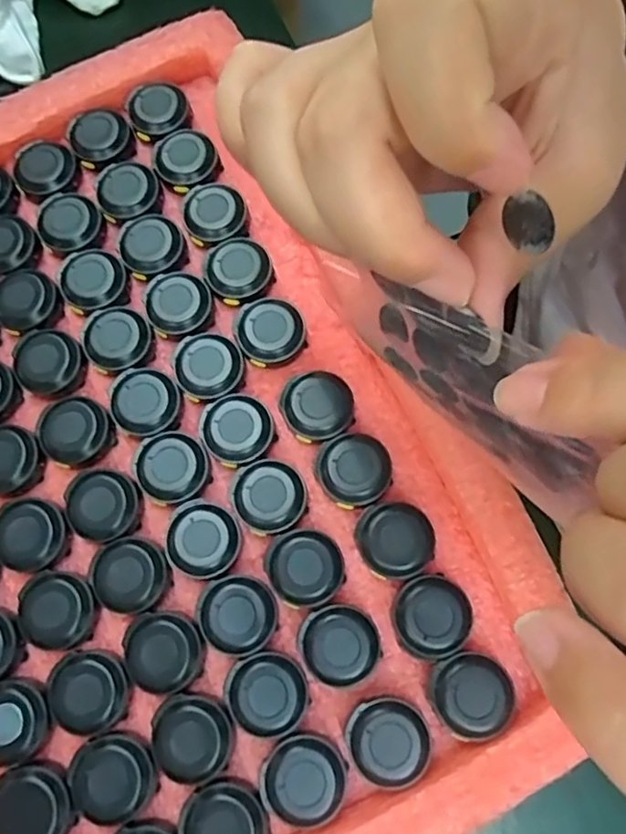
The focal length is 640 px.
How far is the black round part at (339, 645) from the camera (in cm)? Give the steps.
Endpoints: (338, 604), (338, 687)
True span ≈ 3.2 cm
Apparent span = 687 - 604 = 83 px
Depth = focal length × true span / apparent span = 640 × 3.2 / 83 = 24.7 cm
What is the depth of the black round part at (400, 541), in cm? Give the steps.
Endpoints: (354, 539), (435, 539)
True span ≈ 3.2 cm
Apparent span = 435 - 354 = 81 px
Depth = focal length × true span / apparent span = 640 × 3.2 / 81 = 25.3 cm
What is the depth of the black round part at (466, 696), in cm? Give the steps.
Endpoints: (471, 652), (471, 741)
True span ≈ 3.3 cm
Apparent span = 741 - 652 = 89 px
Depth = focal length × true span / apparent span = 640 × 3.3 / 89 = 23.7 cm
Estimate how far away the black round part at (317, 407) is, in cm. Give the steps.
Endpoints: (279, 406), (354, 406)
True span ≈ 3.2 cm
Apparent span = 354 - 279 = 75 px
Depth = focal length × true span / apparent span = 640 × 3.2 / 75 = 27.3 cm
